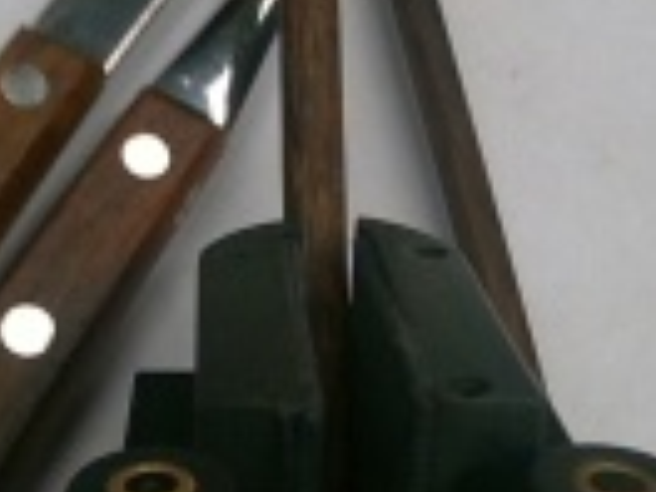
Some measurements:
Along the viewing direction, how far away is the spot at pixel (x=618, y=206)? Approximately 15.5 centimeters
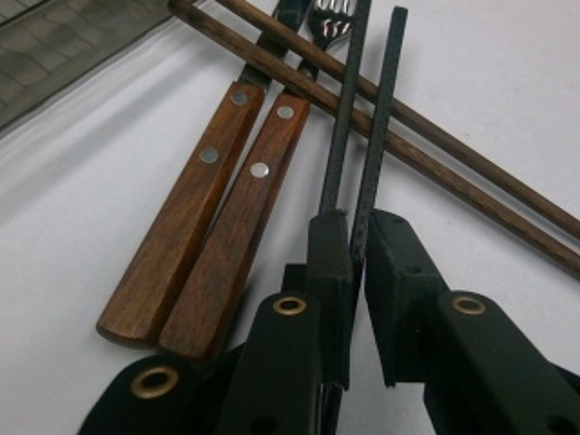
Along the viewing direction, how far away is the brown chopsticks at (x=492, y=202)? Approximately 12.9 centimeters
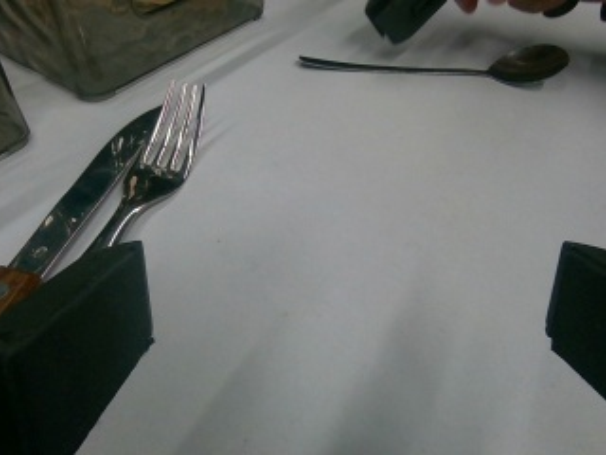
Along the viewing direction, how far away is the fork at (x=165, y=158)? Approximately 18.7 centimeters
